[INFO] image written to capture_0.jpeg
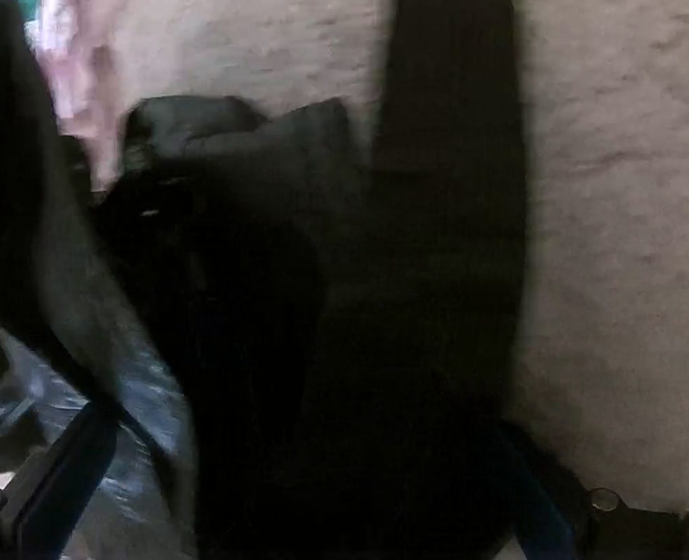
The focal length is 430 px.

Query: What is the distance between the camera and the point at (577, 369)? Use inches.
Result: 3.2
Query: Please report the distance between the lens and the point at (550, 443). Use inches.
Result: 3.5
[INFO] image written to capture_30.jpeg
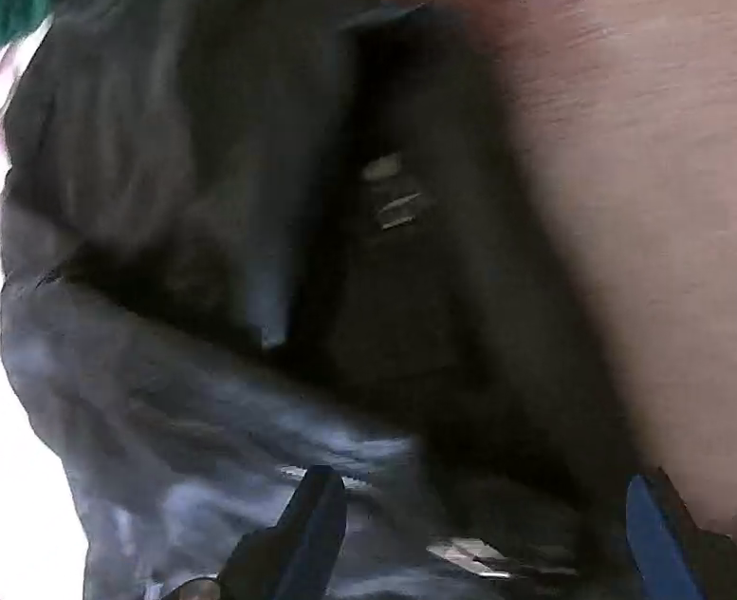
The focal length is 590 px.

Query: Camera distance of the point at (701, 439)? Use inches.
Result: 5.7
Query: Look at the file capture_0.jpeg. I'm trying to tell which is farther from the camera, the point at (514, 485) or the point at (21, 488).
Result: point at (514, 485)
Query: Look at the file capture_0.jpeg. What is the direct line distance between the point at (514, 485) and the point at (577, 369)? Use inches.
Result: 1.2
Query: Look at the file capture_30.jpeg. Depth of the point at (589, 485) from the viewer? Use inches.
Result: 6.1
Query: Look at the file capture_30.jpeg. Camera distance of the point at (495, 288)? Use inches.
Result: 6.5
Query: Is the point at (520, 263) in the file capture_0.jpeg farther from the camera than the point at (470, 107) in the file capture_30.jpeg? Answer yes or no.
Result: no
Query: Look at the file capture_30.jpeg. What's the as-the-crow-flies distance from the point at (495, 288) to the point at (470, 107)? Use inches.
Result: 2.3
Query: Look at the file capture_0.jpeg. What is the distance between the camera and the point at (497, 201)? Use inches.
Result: 3.3
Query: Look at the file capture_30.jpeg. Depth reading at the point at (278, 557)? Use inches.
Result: 3.4
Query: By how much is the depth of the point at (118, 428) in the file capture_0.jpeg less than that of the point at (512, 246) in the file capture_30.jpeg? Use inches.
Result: 2.8
